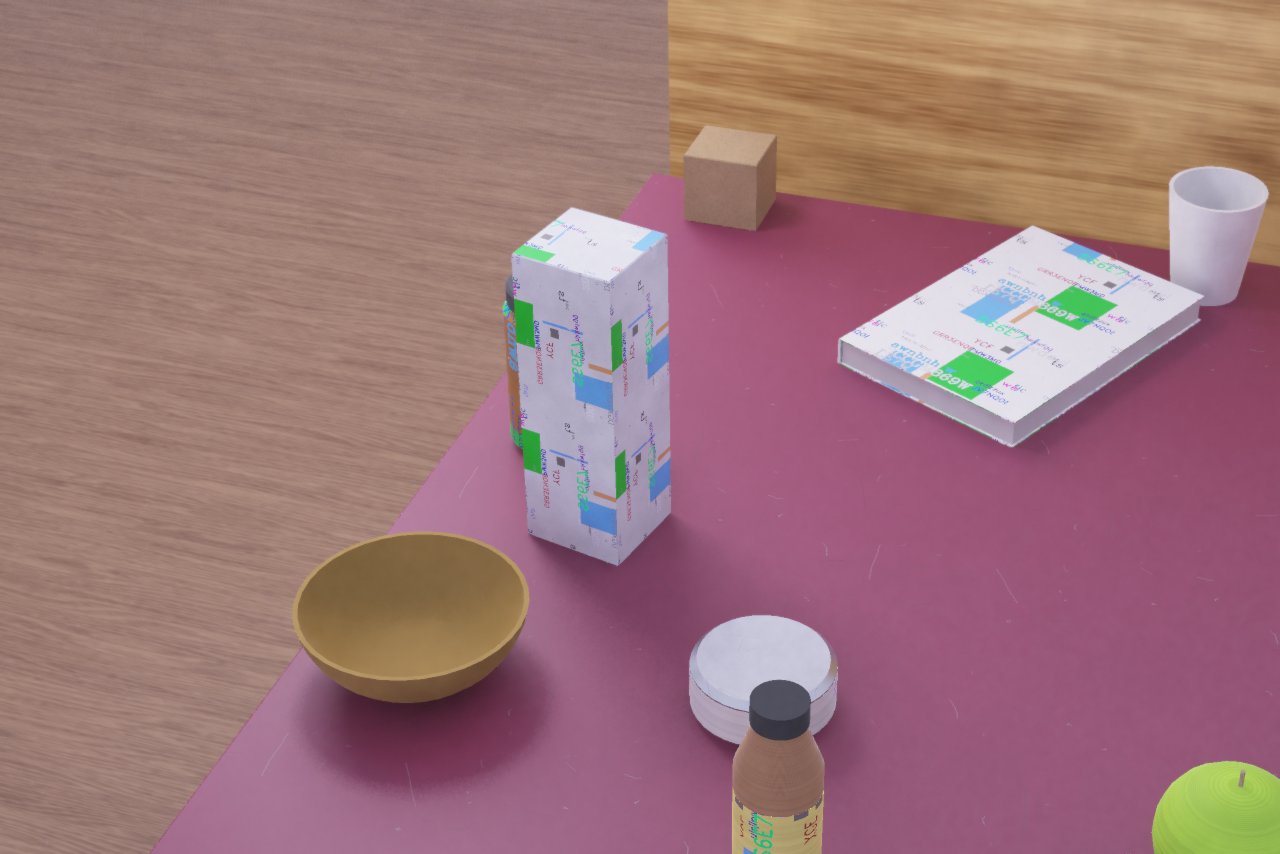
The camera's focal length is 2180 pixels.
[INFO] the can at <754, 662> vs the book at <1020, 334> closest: The can.
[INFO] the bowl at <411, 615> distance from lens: 1.33 m.
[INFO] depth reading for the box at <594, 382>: 1.31 m.
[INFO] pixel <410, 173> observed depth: 3.33 m.
